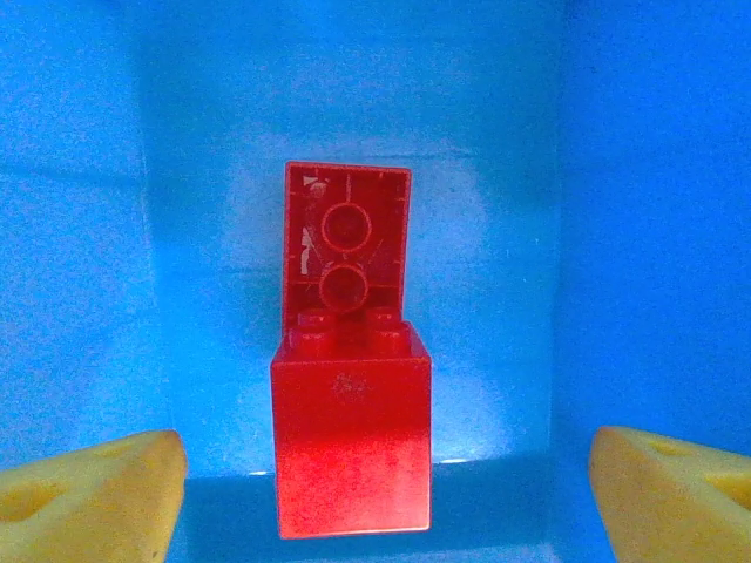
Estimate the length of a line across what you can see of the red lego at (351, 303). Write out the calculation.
Actual size ~ 8.6 cm
Opposite edges: (351, 165), (351, 534)
Size in the image = 534 - 165 = 369 px
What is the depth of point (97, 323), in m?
0.112
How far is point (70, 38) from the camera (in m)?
0.110
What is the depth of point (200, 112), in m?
0.133
